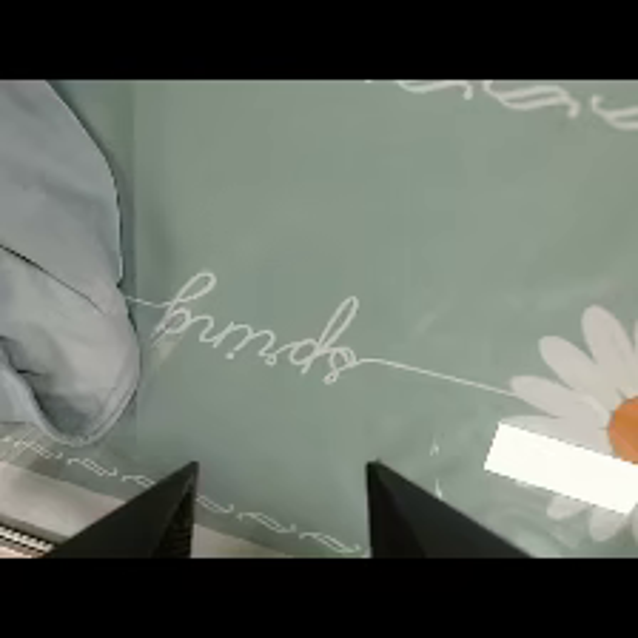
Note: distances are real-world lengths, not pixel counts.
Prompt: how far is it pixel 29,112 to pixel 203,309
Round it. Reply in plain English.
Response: Straight line: 0.11 metres.

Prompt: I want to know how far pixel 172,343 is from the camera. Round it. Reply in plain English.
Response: Close to 0.33 metres.

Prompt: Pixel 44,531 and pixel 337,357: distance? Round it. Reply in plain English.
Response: Estimated: 0.26 metres.

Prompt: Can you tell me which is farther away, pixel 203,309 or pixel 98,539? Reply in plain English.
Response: Probably pixel 203,309.

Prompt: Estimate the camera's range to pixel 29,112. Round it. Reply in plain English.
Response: Roughly 0.29 metres.

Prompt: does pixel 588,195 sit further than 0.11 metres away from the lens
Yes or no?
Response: Yes

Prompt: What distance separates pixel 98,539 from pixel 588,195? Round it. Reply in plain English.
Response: Roughly 0.20 metres in a straight line.

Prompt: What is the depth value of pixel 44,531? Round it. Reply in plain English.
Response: About 0.44 metres from the camera.

